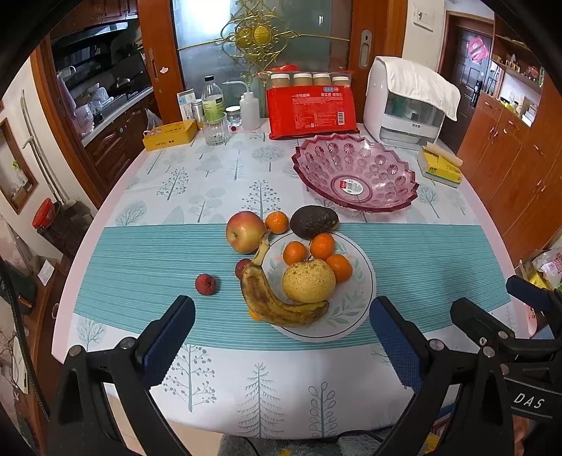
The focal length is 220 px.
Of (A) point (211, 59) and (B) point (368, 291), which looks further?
(A) point (211, 59)

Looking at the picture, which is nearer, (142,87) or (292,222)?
(292,222)

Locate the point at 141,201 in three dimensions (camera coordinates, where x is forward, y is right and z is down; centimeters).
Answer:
(45.6, -34.5, -9.0)

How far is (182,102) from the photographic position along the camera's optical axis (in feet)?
2.020

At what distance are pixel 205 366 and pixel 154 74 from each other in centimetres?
91.7

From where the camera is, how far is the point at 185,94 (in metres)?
0.604

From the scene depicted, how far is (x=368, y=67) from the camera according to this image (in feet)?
1.751

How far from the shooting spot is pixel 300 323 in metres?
0.272

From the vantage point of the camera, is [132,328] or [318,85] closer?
[132,328]

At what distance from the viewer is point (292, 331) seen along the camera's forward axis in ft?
0.951

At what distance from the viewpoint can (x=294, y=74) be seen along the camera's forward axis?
493 mm

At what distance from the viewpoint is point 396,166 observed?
443mm

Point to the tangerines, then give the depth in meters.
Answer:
(321, 246), 0.331 meters

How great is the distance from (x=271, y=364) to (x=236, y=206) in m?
0.305

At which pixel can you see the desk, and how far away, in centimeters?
(422,225), 40.3 centimeters

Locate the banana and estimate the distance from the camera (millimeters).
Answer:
[278,307], 258 millimeters

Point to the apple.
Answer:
(244, 232)

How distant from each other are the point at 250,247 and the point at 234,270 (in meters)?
0.051

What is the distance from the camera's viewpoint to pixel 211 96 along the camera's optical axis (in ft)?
1.879

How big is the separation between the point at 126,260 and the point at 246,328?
283 mm

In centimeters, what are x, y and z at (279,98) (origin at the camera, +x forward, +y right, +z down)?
(50.8, -0.2, -38.6)

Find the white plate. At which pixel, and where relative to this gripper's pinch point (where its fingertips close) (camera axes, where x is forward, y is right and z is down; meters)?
[364, 281], offset (0.203, 0.139, 0.037)
